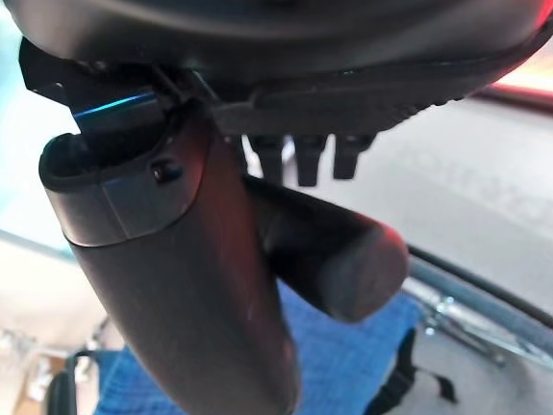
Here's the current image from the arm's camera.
<question>Estimate the camera's range to point (481,398). Tell me briefly.</question>
<answer>It's 20.6 inches away.</answer>
<question>Point (359,23) is how far from the camera? Tell me briefly.</question>
<answer>Maybe 1.8 inches.</answer>
<question>Quick sanity check: point (360,320) more than 1.5 inches out from the camera? Write 1 for yes and 0 for no.</question>
<answer>1</answer>
<question>Tell me the distance from the viewpoint to point (2,367). Tell me briefly.</question>
<answer>Somewhere near 47.7 inches.</answer>
<question>How far apart are point (359,23) and point (481,398) in real space, point to point? Tell me briefly.</question>
<answer>Straight line: 28.3 inches.</answer>
<question>Report the depth value at point (249,258). Tell me briefly.</question>
<answer>It's 2.4 inches away.</answer>
